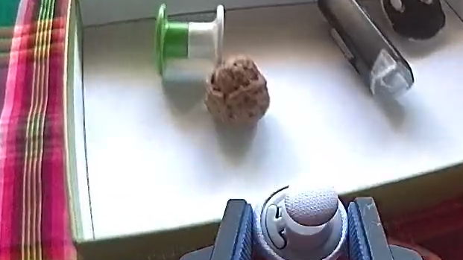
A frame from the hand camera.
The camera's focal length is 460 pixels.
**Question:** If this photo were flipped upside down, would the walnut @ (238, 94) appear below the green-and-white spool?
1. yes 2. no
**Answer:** 2

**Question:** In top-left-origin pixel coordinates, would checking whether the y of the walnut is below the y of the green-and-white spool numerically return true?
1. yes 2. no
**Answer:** 2

